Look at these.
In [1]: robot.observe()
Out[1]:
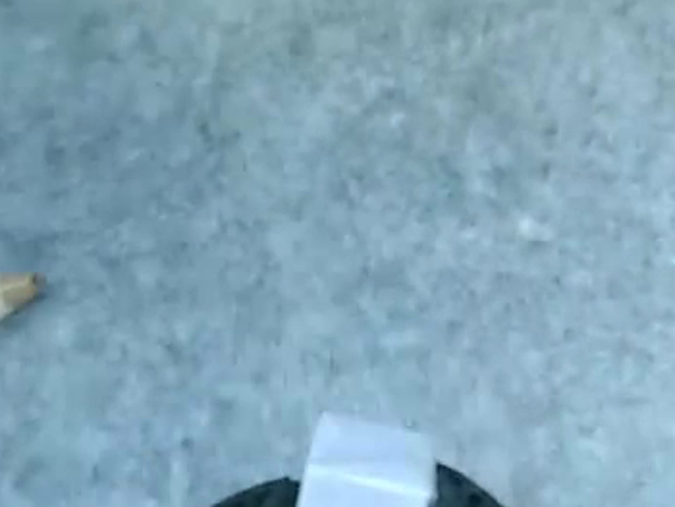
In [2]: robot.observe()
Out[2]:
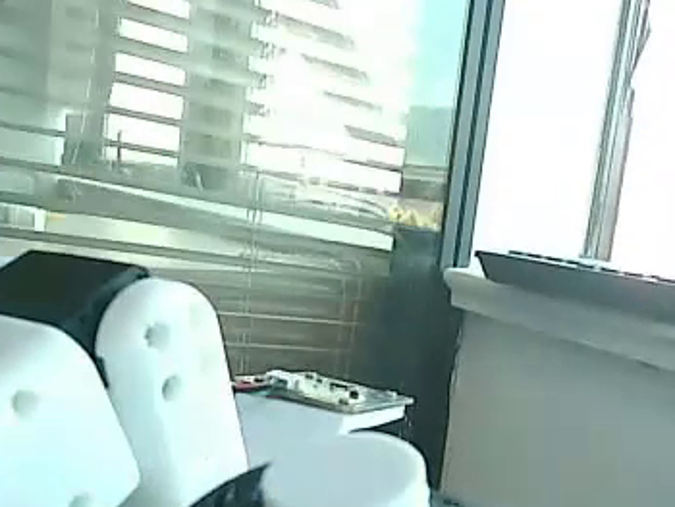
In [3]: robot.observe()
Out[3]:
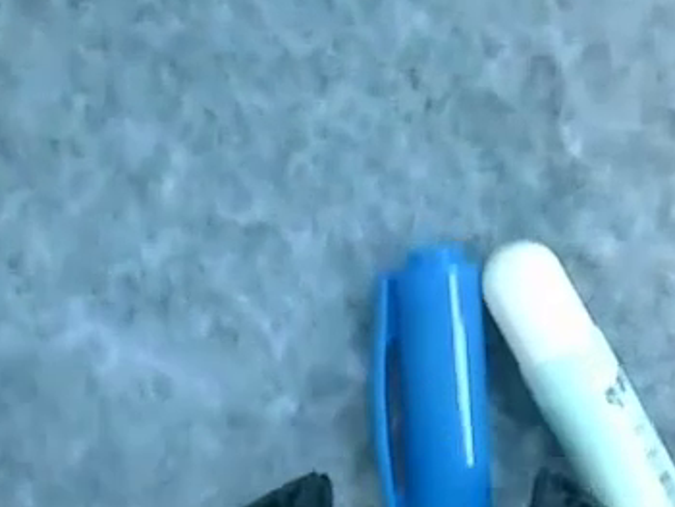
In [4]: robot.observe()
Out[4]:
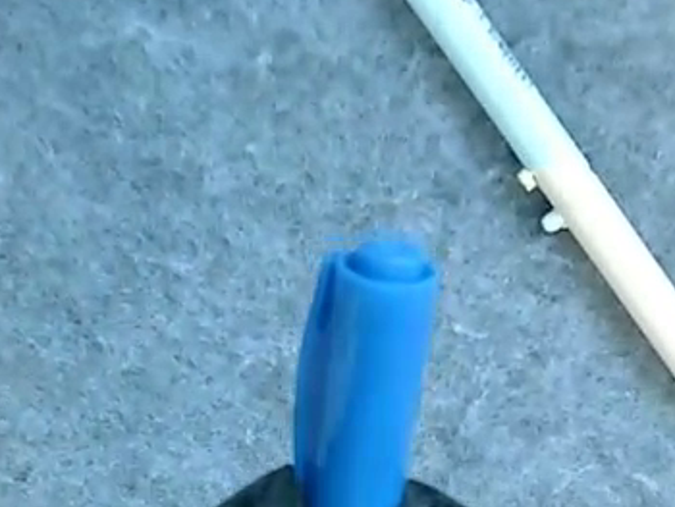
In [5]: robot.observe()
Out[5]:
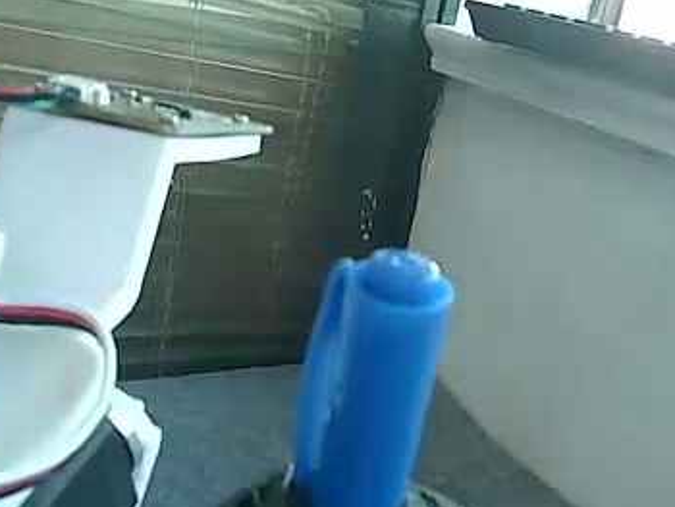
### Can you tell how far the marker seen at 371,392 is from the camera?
Its depth is about 10.2 centimeters.

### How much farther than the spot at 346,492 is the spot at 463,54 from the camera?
The spot at 463,54 is farther by 53.3 centimeters.

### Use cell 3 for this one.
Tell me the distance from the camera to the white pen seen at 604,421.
11.3 centimeters, roughly.

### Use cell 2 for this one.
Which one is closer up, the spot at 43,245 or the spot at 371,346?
Going with the spot at 43,245.

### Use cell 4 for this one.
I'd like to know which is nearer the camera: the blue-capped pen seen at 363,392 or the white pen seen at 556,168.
The blue-capped pen, I think.

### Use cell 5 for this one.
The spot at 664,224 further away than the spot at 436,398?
no

